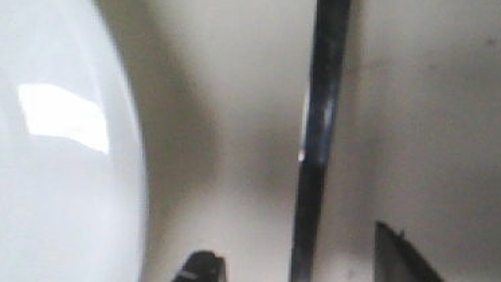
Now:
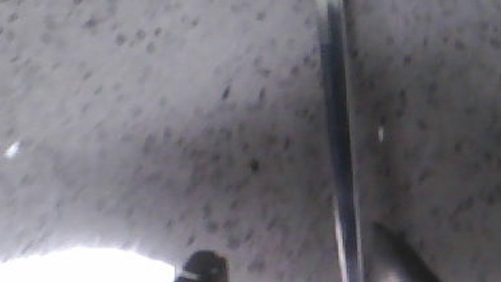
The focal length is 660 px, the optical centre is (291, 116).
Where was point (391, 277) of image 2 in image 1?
on the gripper
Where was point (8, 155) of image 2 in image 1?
out of view
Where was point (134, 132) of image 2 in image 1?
out of view
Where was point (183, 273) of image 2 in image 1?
on the gripper
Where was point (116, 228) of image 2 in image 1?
out of view
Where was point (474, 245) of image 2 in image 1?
out of view
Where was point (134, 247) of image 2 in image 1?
out of view
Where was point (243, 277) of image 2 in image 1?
out of view
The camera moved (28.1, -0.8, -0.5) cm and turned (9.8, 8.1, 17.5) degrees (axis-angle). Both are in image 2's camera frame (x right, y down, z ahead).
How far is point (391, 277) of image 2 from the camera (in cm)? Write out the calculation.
In image 1: it moves with the camera, so can't triangulate
Estimated depth ≈ 9.9 cm
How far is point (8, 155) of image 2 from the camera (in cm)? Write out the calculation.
In image 1: out of view, so can't triangulate
Estimated depth ≈ 17.3 cm
